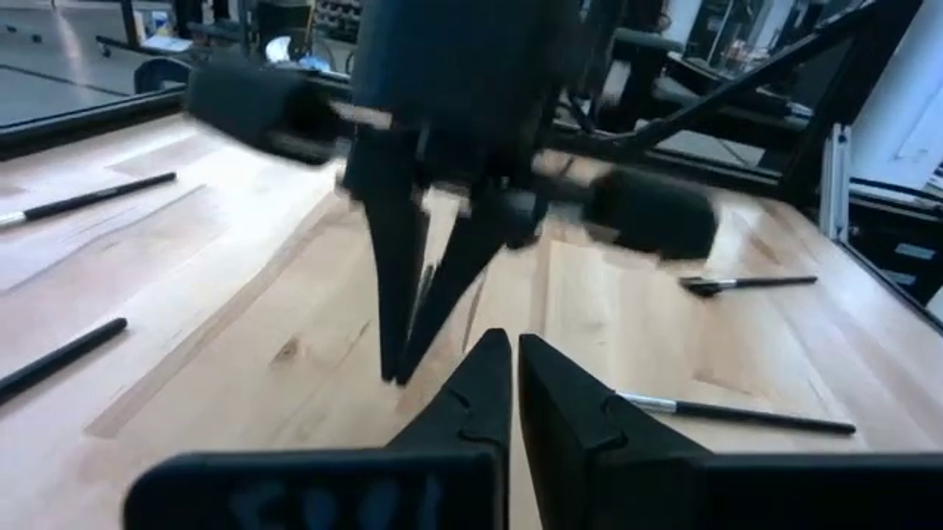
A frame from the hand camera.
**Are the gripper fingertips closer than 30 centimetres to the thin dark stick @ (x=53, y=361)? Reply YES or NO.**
YES

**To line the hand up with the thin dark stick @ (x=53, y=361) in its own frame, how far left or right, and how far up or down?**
left: 18.8 centimetres; down: 4.9 centimetres

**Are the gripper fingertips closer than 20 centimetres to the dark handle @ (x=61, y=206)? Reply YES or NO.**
NO

